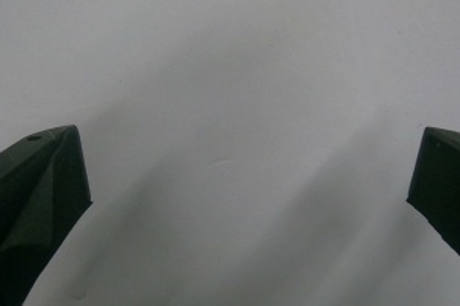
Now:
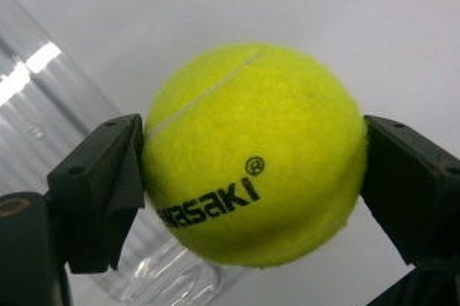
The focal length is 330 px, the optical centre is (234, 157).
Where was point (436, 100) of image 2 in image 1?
[387, 86]
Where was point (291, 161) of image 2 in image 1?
moved
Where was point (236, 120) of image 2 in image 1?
moved
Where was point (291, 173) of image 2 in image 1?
moved
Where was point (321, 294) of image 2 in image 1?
out of view
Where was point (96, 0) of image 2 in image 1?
out of view
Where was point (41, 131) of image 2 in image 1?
out of view
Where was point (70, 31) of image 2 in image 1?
out of view
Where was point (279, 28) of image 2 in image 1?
out of view
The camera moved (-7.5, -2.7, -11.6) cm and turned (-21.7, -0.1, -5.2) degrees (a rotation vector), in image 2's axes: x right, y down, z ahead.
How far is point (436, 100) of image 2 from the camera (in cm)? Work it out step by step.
Match in image 1: (387, 86)
Lens distortion: small
Corrected for the turn = (387, 86) rotated by (21.7, 0.1, 5.2) degrees = (426, -46)
Parallax in y = -46 − 100 = -146 px
Pixels from centre = -46 − 157 = -203 px
Depth = (focal length × move down − pixels from centre × move ahead) ÷ parallax = (330 × (-2.7) − (-203) × (-11.6)) ÷ (-146) = (-891 − 2354.8) ÷ (-146) = -3245.8 ÷ (-146) = 22.2 cm
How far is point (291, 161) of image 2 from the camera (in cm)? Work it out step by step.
Match in image 1: it moved, so can't triangulate
Depth ≈ 6.7 cm
